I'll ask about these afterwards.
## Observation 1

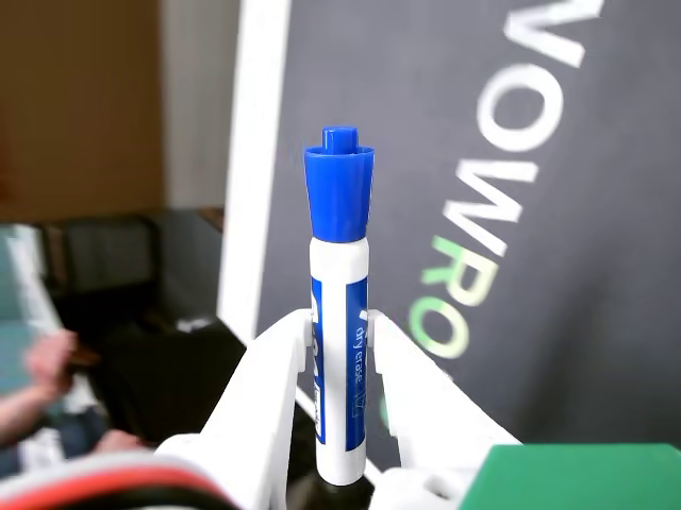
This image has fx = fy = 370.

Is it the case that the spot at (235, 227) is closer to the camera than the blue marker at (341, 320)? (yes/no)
No.
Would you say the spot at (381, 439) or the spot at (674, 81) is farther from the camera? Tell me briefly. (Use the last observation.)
I think the spot at (381, 439).
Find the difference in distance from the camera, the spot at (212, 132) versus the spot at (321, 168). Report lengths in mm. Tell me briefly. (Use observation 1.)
492 mm.
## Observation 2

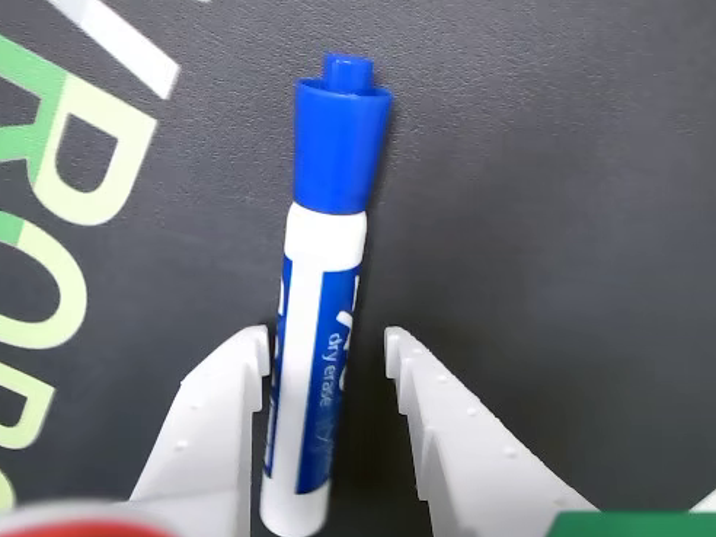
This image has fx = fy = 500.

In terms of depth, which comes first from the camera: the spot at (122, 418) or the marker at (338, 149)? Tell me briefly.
The marker at (338, 149) is nearer.
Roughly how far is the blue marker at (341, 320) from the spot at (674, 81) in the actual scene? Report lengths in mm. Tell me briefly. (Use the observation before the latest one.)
Straight line: 166 mm.
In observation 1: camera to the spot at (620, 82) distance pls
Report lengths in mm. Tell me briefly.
Roughly 157 mm from the viewpoint.
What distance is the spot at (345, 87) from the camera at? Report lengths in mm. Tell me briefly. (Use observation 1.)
The depth is 268 mm.
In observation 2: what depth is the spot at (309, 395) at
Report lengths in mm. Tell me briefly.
122 mm, roughly.
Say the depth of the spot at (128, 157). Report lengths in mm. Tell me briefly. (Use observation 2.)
It's 110 mm away.
